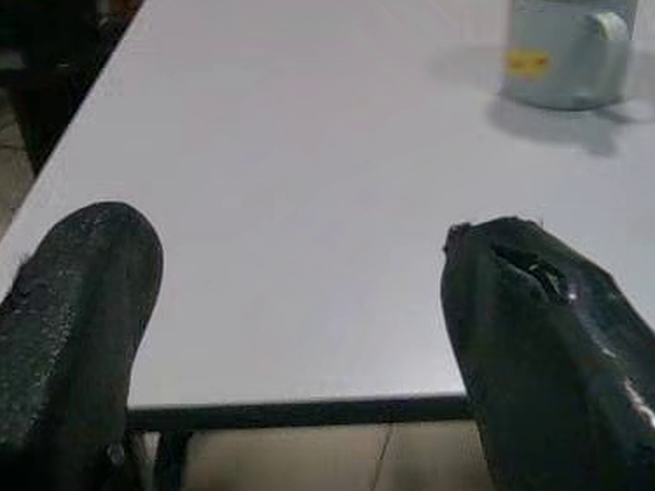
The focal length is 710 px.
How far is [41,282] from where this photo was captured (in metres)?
0.073

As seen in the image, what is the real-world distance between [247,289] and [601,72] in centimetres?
25.5

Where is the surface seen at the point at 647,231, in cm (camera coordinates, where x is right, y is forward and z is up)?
(15.6, 37.2, 0.8)

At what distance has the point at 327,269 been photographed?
362 mm

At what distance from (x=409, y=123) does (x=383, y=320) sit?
0.630ft

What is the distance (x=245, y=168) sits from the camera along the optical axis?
17.57 inches

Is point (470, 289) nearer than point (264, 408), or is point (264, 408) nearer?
point (470, 289)

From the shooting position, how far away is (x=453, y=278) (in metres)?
0.102

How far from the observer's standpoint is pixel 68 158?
47.6 cm

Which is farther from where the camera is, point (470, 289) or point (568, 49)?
point (568, 49)

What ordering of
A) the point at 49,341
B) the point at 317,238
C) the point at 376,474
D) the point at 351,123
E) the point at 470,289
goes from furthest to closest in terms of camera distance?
1. the point at 376,474
2. the point at 351,123
3. the point at 317,238
4. the point at 470,289
5. the point at 49,341

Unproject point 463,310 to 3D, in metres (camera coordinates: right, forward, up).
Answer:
(0.018, 0.098, -0.008)

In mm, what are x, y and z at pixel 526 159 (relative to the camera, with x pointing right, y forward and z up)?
(116, 436, 51)

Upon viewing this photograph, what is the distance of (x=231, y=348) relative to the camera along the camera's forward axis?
320 millimetres

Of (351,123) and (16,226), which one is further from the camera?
(351,123)

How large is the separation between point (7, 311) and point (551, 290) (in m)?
0.055

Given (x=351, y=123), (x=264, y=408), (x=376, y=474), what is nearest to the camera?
(x=264, y=408)

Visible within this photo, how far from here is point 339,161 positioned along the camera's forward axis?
447mm

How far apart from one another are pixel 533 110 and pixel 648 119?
0.220 ft

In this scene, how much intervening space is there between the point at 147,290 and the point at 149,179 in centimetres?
36.3

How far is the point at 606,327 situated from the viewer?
7.3 centimetres

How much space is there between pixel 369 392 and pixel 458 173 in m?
0.176

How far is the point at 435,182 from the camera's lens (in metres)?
0.421
